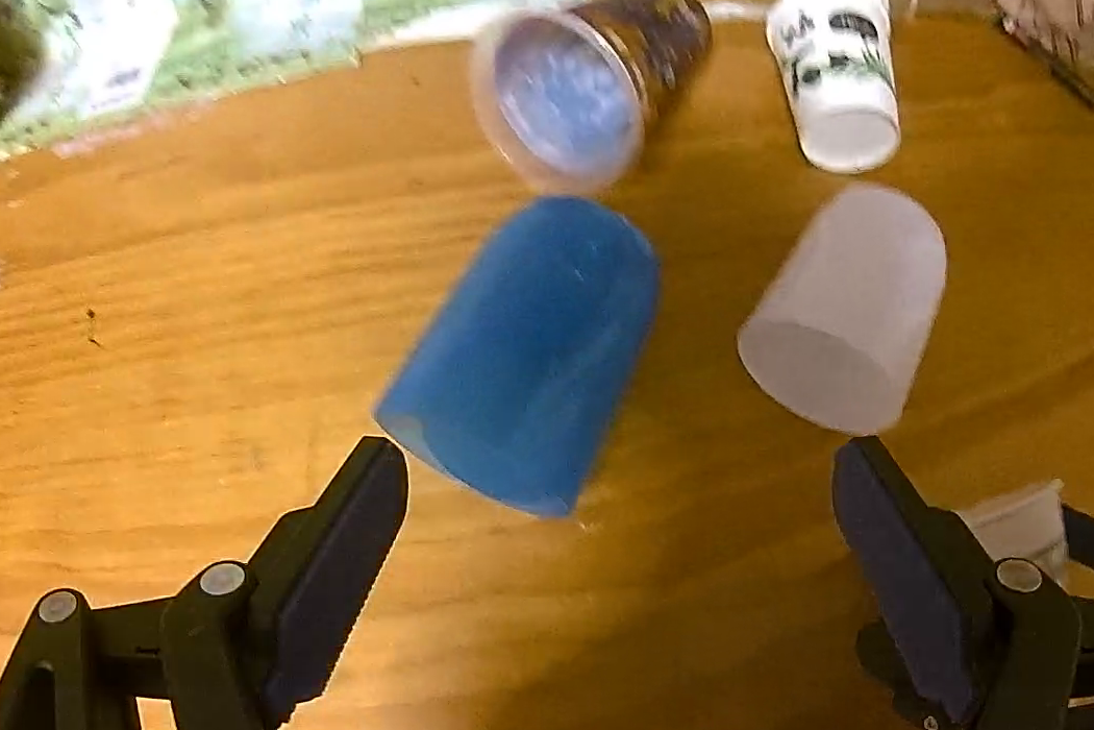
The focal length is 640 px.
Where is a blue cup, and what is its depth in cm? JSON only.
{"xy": [504, 398], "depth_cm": 18.1}
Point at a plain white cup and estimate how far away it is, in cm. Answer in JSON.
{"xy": [834, 337], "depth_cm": 20.3}
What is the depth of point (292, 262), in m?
0.266
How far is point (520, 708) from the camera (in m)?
0.177
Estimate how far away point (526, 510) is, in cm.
21.0
